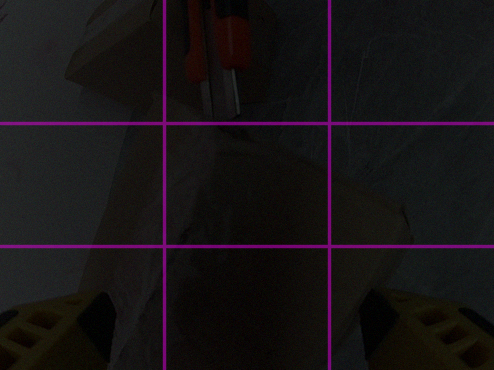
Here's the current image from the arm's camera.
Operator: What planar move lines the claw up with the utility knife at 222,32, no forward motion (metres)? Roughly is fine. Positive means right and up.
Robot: [-0.01, +0.08]
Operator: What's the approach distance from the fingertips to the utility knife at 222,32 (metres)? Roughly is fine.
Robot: 0.05
